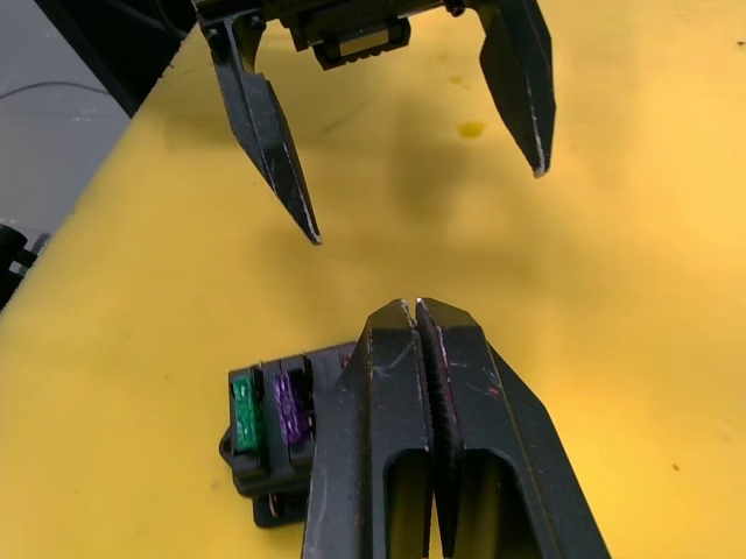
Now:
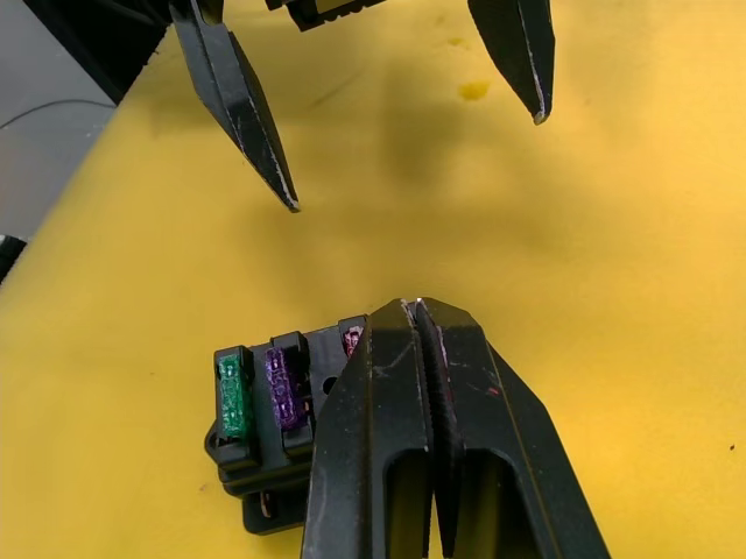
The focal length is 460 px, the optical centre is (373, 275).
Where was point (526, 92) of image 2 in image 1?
[528, 148]
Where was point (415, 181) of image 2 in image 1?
[418, 213]
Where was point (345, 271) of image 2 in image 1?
[351, 295]
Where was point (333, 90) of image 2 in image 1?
[345, 120]
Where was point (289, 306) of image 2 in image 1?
[299, 325]
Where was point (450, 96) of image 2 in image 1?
[453, 134]
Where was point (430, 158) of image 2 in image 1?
[433, 193]
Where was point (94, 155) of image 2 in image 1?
[111, 164]
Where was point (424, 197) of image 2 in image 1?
[426, 230]
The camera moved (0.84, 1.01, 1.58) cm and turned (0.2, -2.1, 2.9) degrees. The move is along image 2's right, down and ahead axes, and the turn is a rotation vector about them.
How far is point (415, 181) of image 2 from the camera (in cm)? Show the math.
Same point in image 1: (418, 213)
Lens distortion: small
With the camera's turn undone = (418, 213) rotated by (-0.2, 2.1, -2.9) degrees = (432, 212)
Parallax in y = 212 - 181 = 31 px
Pixels from centre = 212 - 275 = -63 px
Depth = (focal length × move down - pixels from centre × move ahead) / parallax = (460 × 1.01 - (-63) × 1.58) / 31 = (464.6 - (-99.54)) / 31 = 564.14 / 31 = 18.2 cm
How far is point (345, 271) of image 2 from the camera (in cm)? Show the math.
Same point in image 1: (351, 295)
Lens distortion: small
With the camera's turn undone = (351, 295) rotated by (-0.2, 2.1, -2.9) degrees = (369, 297)
Parallax in y = 297 - 271 = 26 px
Pixels from centre = 297 - 275 = 22 px
Depth = (focal length × move down - pixels from centre × move ahead) / parallax = (460 × 1.01 - 22 × 1.58) / 26 = (464.6 - 34.76) / 26 = 429.84 / 26 = 16.5 cm
